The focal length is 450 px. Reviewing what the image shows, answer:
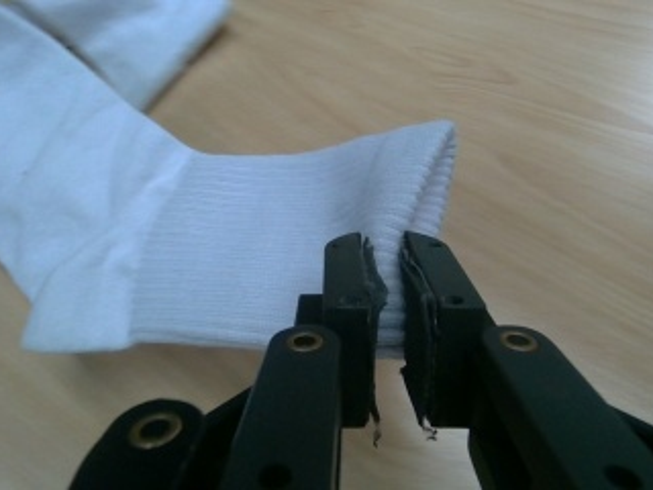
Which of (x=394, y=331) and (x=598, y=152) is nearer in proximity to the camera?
(x=394, y=331)

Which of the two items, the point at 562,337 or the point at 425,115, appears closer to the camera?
the point at 562,337

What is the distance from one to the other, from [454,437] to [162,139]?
0.16m

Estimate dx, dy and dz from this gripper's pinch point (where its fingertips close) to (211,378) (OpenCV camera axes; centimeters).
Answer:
(-5.8, 4.5, 6.1)

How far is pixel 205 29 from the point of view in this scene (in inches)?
10.26

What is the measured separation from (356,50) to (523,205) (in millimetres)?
135

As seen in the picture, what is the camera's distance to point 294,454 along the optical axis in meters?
0.05

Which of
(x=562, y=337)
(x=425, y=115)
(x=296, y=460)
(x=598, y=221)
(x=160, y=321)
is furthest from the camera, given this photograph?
(x=425, y=115)

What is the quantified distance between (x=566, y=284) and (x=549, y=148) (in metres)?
0.07

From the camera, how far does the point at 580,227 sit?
183 millimetres

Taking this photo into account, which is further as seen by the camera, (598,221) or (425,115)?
(425,115)

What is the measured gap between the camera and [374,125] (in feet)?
0.74

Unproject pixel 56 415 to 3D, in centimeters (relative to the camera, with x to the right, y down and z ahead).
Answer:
(-10.4, 6.6, 17.5)

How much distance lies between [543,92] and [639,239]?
90 millimetres

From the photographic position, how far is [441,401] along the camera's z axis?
74mm

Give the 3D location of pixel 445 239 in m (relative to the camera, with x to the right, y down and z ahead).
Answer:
(0.051, -0.002, 0.189)

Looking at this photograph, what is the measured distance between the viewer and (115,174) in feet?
0.59

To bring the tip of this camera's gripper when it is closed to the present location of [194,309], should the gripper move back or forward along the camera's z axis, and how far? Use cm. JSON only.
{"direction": "forward", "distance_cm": 2.1}

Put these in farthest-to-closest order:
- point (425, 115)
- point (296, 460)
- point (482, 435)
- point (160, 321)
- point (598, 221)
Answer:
1. point (425, 115)
2. point (598, 221)
3. point (160, 321)
4. point (482, 435)
5. point (296, 460)

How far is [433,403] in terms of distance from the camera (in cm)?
7.4

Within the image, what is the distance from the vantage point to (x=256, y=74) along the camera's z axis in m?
0.26

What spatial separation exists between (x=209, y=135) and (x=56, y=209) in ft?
0.28

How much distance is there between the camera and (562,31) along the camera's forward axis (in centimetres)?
24.3

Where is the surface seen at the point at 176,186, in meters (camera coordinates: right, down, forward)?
(-0.057, -0.022, 0.173)

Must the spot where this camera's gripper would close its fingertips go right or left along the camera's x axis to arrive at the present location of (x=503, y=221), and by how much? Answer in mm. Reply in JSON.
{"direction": "right", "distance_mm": 63}

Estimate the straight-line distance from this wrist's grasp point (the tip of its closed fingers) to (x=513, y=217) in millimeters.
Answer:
105

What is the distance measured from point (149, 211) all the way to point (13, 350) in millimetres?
90
